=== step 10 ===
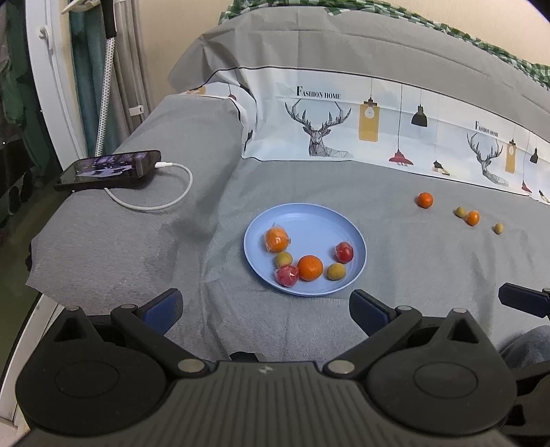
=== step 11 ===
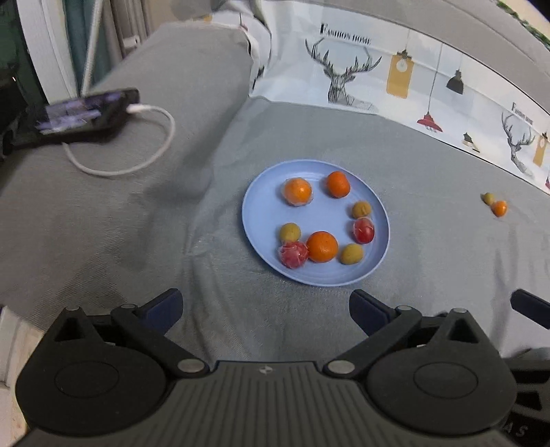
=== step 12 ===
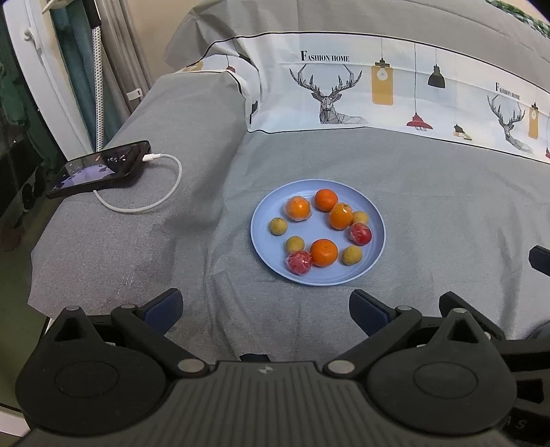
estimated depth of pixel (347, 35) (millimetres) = 496
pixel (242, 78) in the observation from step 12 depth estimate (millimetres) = 485
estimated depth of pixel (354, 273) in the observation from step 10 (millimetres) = 371
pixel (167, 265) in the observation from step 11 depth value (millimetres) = 233
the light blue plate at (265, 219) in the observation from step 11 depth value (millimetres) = 330
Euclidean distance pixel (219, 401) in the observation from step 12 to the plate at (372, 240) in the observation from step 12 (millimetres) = 347
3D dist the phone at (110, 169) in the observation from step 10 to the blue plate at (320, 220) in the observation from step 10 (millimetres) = 357
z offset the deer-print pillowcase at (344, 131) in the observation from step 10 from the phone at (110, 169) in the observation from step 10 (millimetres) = 397
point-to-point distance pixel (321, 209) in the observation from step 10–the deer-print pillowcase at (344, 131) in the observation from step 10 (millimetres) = 355
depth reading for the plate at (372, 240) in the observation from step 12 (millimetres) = 352
